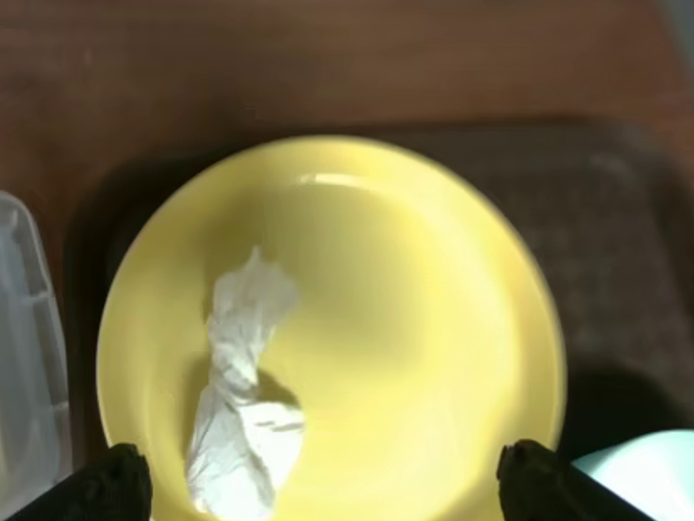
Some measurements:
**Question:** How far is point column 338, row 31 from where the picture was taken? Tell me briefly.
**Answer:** It's about 0.287 metres away.

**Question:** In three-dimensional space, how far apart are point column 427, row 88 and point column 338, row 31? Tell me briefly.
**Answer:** It comes to 0.055 metres.

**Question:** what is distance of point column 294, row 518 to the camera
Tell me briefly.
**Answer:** Looks like 0.211 metres.

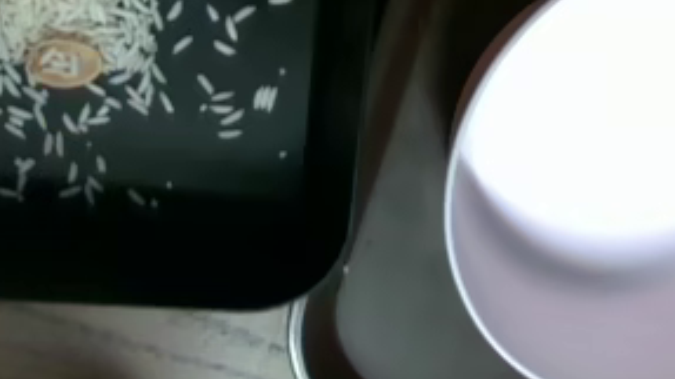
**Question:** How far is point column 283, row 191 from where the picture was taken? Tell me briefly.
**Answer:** It's about 0.224 metres away.

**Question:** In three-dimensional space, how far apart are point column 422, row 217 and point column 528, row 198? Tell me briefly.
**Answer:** It comes to 0.032 metres.

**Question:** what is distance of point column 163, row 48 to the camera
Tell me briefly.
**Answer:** Looks like 0.207 metres.

